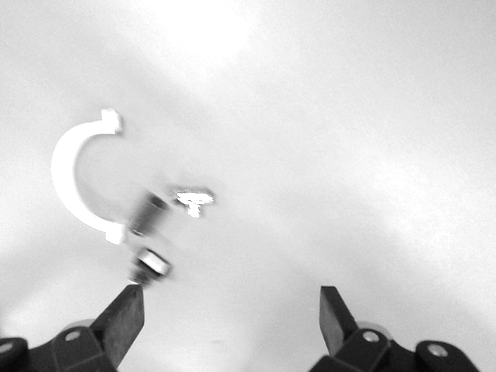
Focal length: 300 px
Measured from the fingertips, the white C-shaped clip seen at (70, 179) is 0.417 meters away.
